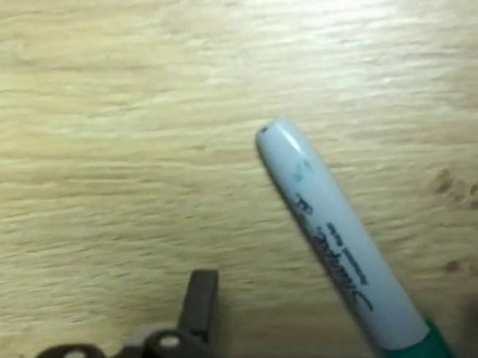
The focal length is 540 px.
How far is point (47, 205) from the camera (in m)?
0.196
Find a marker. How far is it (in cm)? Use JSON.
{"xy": [404, 335], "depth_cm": 18.7}
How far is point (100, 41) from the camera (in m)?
0.181
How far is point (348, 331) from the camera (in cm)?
20.4
